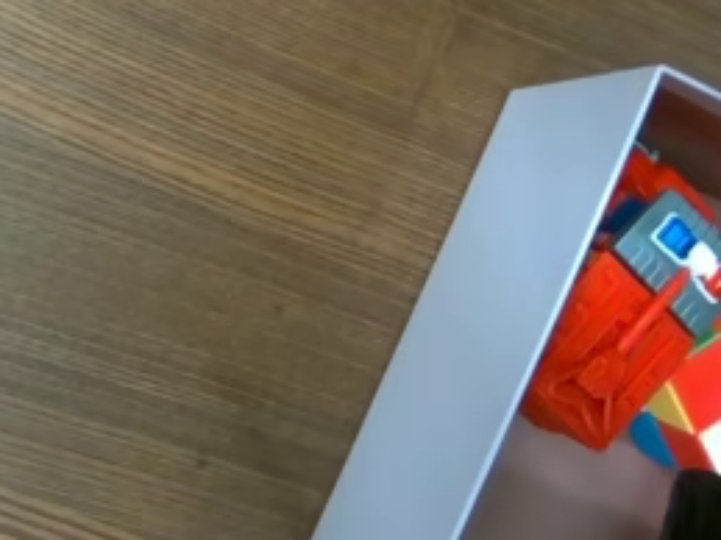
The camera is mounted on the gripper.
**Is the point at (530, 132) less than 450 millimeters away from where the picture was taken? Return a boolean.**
True

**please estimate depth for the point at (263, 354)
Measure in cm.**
Approx. 32.8 centimeters

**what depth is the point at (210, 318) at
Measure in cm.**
Approx. 32.1 centimeters

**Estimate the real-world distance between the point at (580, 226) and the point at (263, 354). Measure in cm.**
Approx. 12.5 centimeters

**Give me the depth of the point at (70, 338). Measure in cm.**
Approx. 30.8 centimeters

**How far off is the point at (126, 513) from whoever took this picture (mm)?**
Approx. 320 millimeters

